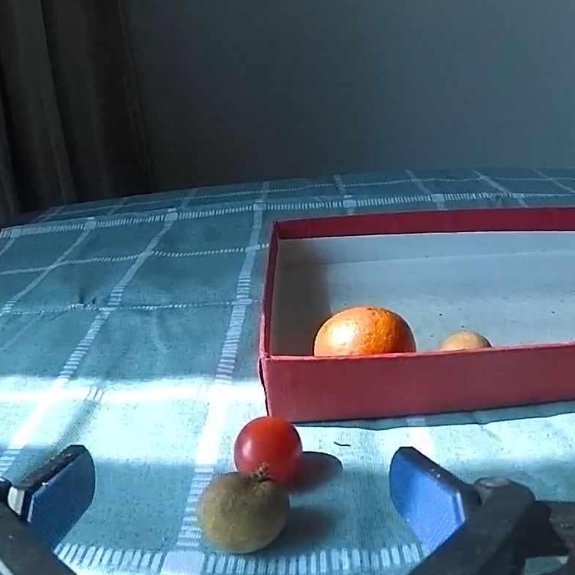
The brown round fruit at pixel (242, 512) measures 1.2 in across.
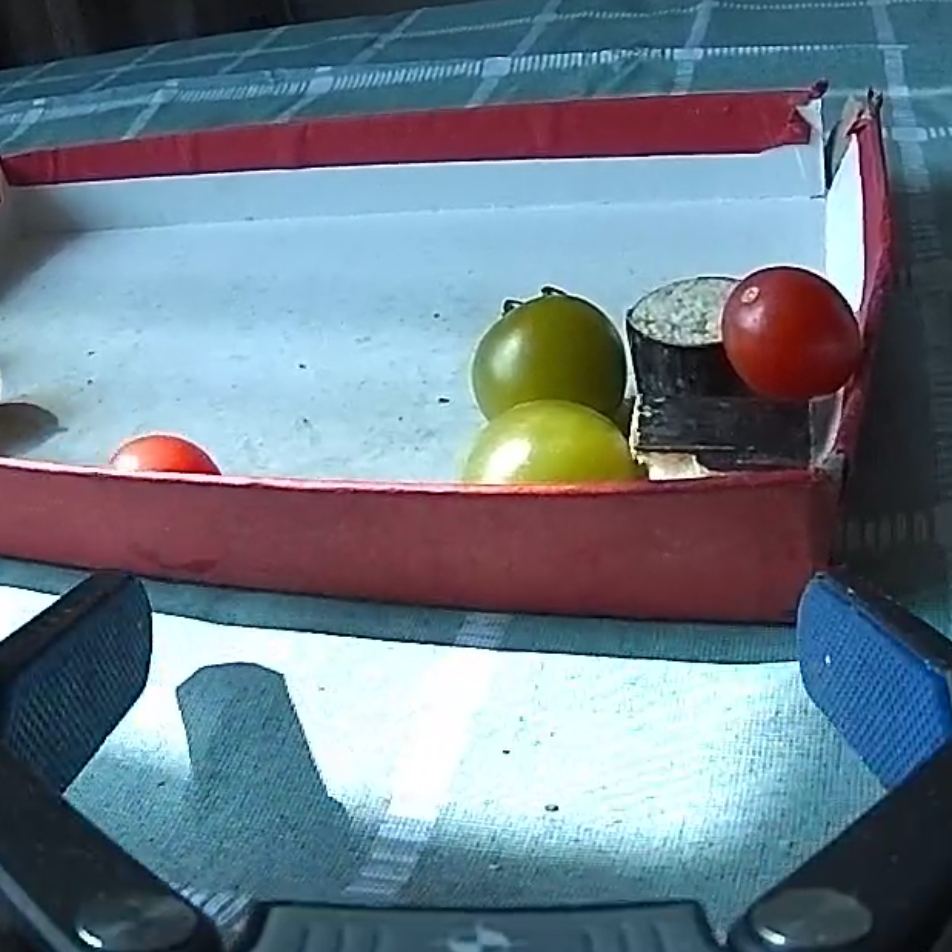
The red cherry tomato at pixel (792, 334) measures 1.0 in across.
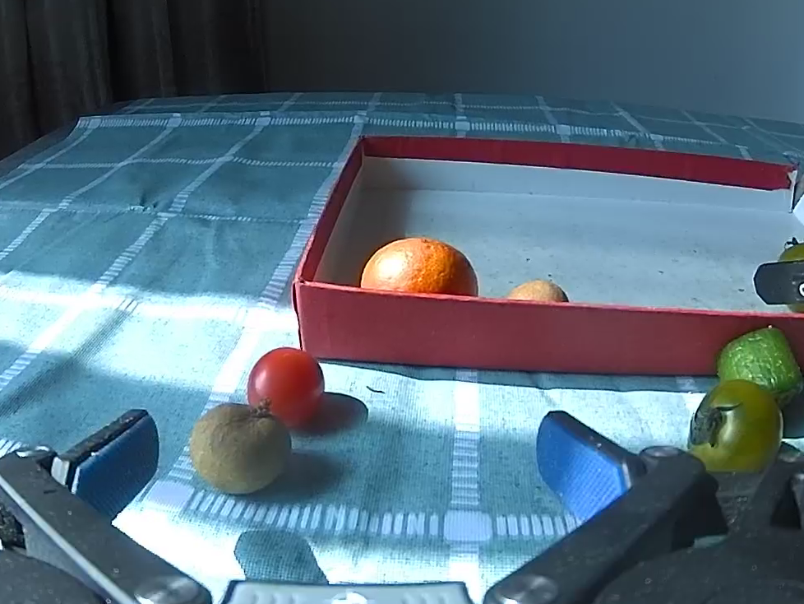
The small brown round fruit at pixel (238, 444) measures 1.2 in across.
